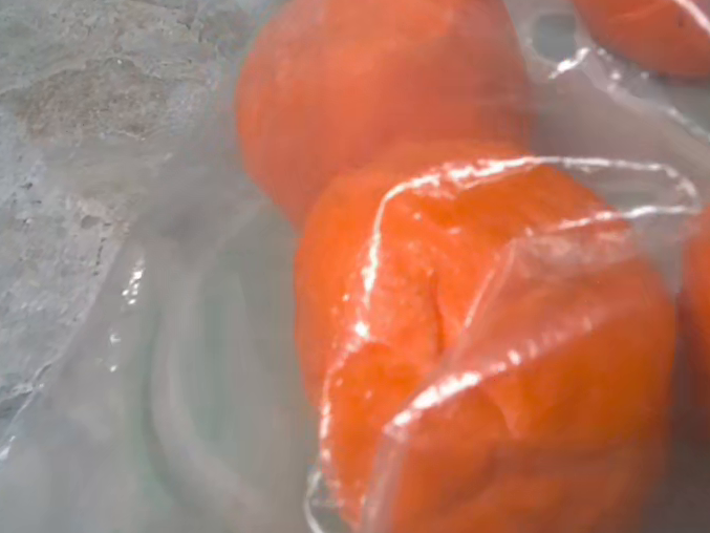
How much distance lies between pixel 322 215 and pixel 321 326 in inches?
0.83

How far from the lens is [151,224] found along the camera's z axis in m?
0.196

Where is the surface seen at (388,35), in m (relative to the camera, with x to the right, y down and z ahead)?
(0.008, -0.044, 0.141)

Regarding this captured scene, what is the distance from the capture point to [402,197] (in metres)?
0.119

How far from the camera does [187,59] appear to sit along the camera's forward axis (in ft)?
0.781

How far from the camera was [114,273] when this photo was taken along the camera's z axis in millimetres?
190

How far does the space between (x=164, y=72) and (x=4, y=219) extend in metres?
0.065

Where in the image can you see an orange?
(487, 370)

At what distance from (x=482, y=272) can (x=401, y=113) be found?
0.138ft

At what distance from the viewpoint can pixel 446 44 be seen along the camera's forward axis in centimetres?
13.9

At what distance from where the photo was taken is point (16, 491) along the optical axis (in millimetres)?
162

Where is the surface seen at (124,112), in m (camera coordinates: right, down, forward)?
(-0.071, -0.046, 0.228)

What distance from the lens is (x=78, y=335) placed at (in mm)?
181

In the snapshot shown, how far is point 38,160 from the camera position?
0.731 feet
